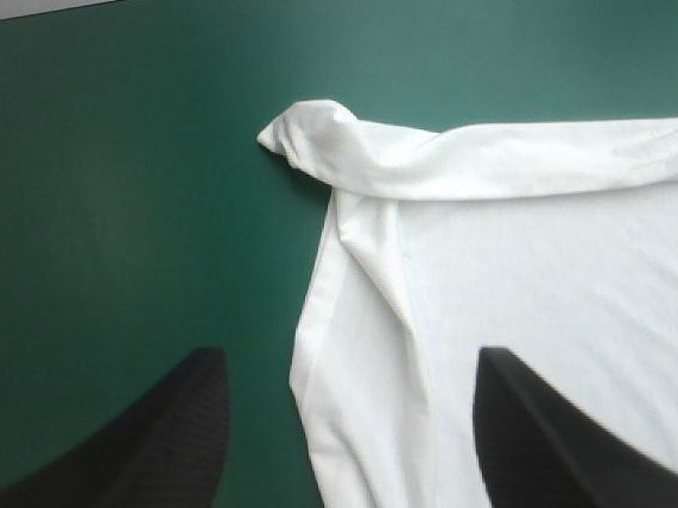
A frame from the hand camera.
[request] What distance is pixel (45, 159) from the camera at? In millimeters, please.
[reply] 487 millimeters
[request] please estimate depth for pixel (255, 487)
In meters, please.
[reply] 0.399 meters
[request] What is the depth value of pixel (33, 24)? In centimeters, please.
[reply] 53.2 centimeters
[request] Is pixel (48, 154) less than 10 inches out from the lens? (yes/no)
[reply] No
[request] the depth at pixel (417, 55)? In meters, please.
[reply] 0.493 meters
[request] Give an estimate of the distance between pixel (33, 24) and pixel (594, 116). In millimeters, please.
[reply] 492 millimeters
